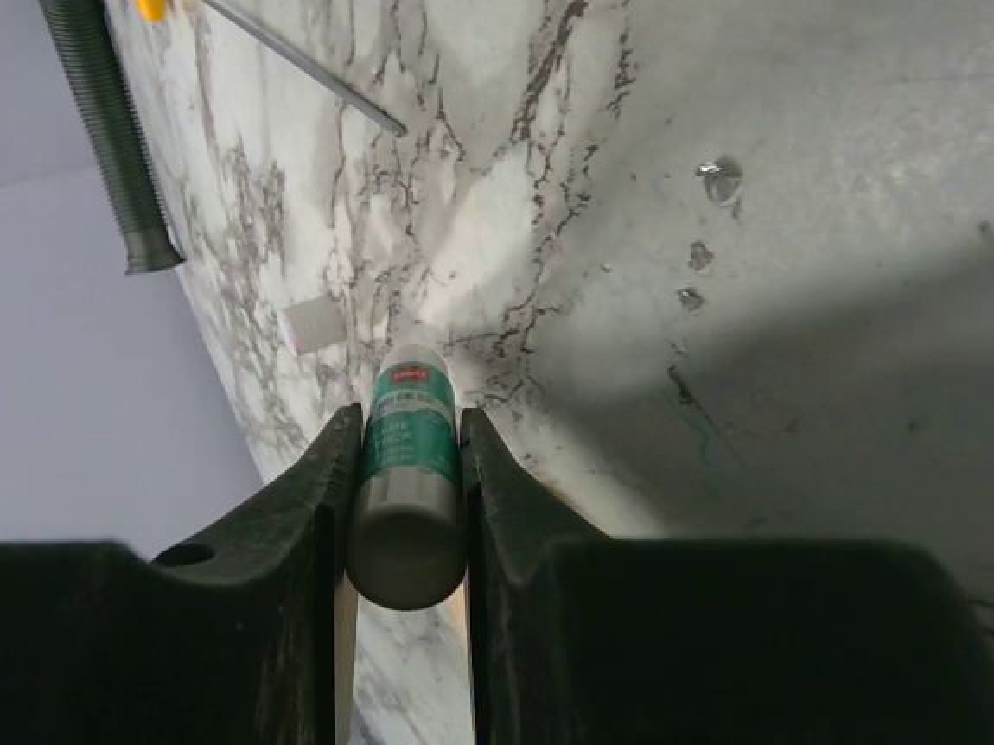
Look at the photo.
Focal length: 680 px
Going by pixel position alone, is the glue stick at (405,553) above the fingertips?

No.

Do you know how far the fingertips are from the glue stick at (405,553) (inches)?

Looks like 1.8 in.

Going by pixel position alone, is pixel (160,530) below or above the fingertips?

In the image, pixel (160,530) is below the fingertips.

